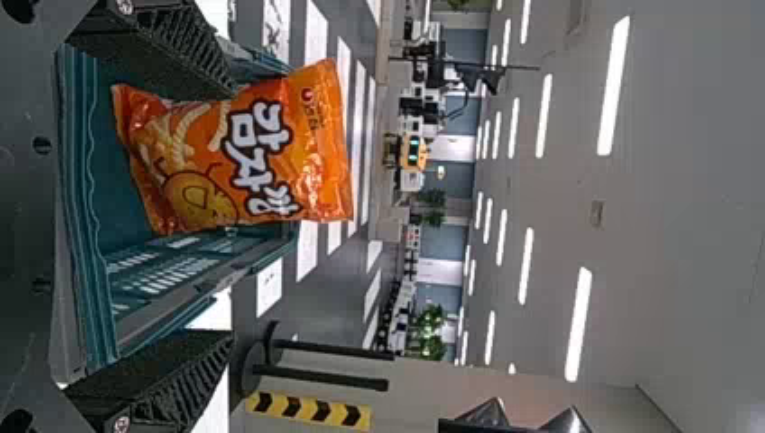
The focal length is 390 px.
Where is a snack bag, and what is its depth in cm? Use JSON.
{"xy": [240, 159], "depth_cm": 38.2}
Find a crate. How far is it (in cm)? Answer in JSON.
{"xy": [145, 280], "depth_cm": 31.3}
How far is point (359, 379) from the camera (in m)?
2.347
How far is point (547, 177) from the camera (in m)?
5.587
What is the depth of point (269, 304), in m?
2.716
